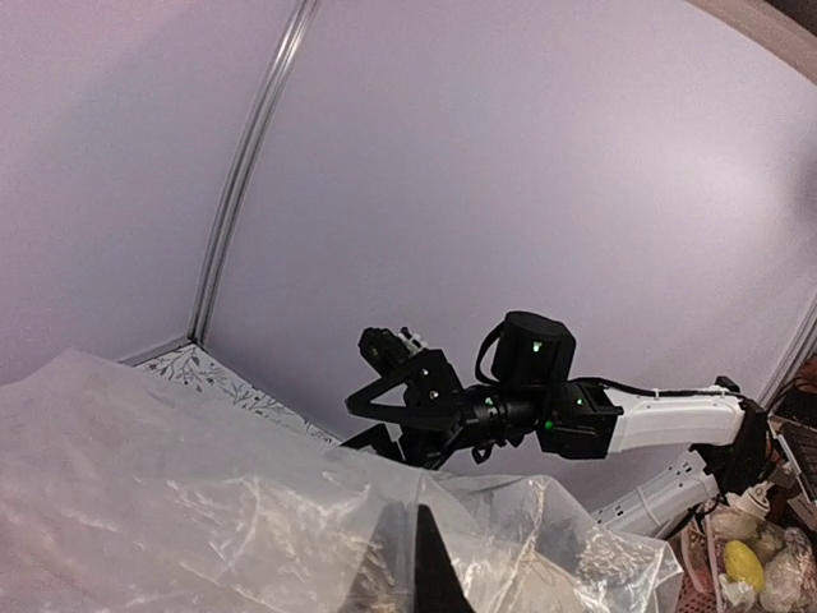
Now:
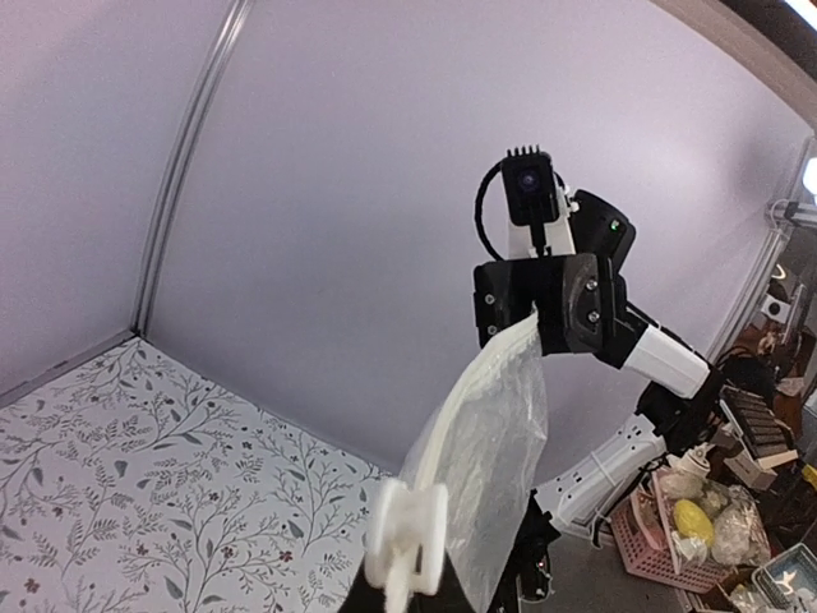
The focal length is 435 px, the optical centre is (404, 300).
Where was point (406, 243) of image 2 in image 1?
[458, 262]
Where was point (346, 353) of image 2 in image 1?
hidden
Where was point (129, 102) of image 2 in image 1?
[187, 120]
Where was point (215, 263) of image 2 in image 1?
[271, 277]
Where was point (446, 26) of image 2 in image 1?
[495, 43]
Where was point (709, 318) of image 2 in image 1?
[770, 346]
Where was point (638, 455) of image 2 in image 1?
[685, 493]
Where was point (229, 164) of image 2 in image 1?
[286, 181]
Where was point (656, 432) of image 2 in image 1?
[707, 470]
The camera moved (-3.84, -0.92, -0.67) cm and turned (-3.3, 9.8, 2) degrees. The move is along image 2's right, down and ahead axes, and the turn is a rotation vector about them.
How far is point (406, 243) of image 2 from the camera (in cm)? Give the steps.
Match in image 1: (458, 262)
Lens distortion: small
Corrected for the turn = (458, 262) rotated by (3.3, -9.8, -2) degrees = (382, 236)
Shift in x = 382 - 406 = -24 px
Pixels from centre = 382 - 404 = -22 px
Depth = (focal length * move right - pixels from centre * move ahead) / shift = (435 * (-3.84) - (-22) * (-0.67)) / (-24) = (-1670.4 - 14.74) / (-24) = -1685.14 / (-24) = 70.2 cm
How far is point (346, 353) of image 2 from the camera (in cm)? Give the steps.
Match in image 1: hidden, so can't triangulate
Estimated depth ~ 74.8 cm
